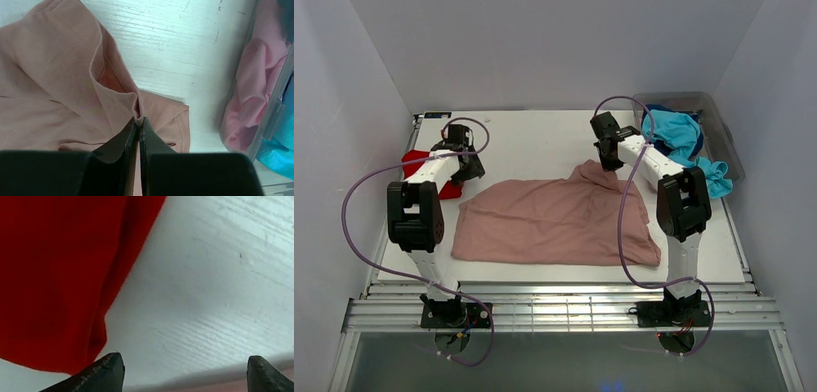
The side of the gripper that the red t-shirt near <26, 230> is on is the left.
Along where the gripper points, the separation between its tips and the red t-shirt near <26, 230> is 0.04 metres.
